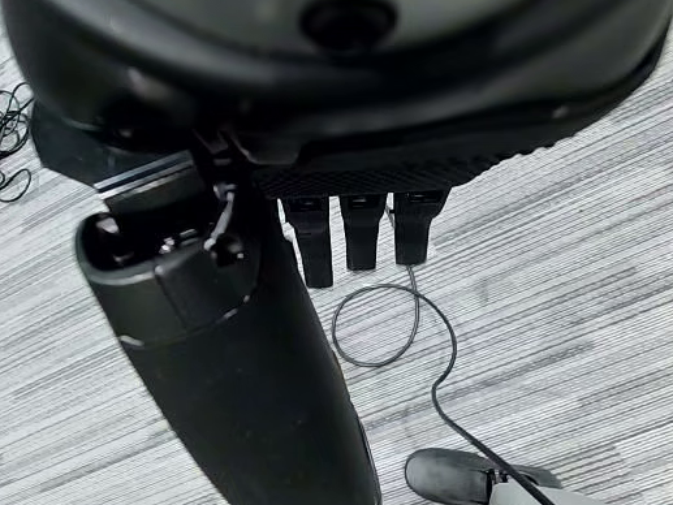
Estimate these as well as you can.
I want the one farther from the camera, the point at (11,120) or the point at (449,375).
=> the point at (11,120)
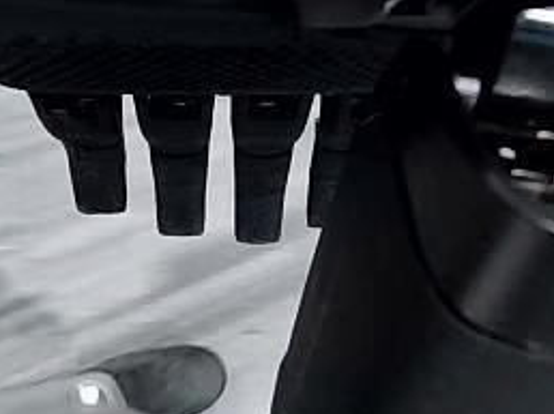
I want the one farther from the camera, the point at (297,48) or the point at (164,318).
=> the point at (164,318)
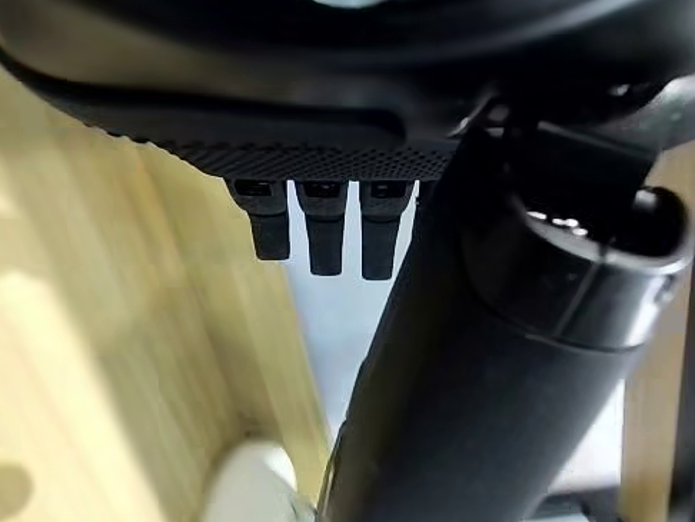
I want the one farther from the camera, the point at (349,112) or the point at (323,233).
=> the point at (323,233)
